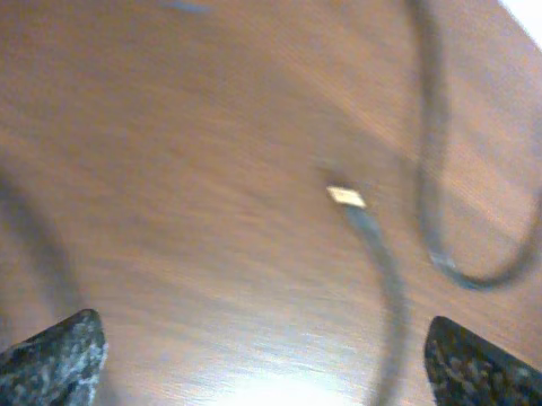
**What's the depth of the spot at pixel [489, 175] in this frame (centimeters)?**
Approx. 27.6 centimeters.

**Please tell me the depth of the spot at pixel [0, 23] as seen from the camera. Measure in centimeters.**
Approx. 15.4 centimeters.

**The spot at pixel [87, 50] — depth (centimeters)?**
Approx. 16.7 centimeters.

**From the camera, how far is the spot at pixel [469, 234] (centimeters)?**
Approx. 27.1 centimeters.

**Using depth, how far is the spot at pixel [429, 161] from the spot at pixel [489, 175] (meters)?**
Approx. 0.062 meters.

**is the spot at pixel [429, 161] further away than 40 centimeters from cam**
No.

